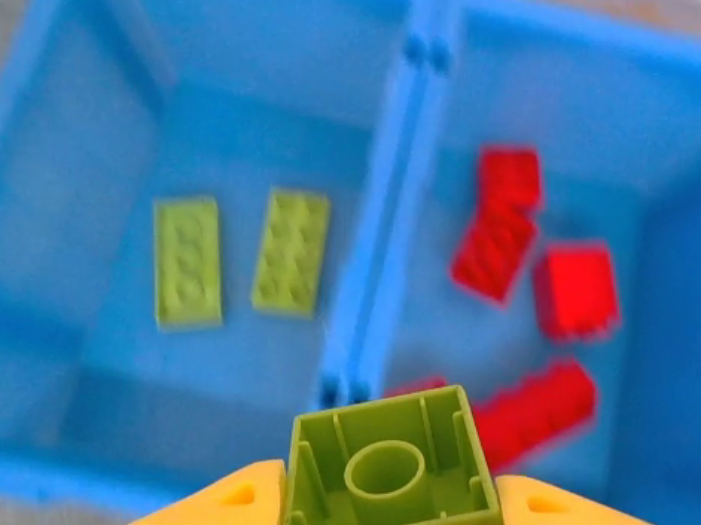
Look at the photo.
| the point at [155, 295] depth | 314 mm. |
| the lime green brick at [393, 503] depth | 80 mm. |
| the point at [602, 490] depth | 287 mm. |
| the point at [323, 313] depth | 311 mm. |
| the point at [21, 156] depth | 233 mm. |
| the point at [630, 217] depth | 326 mm. |
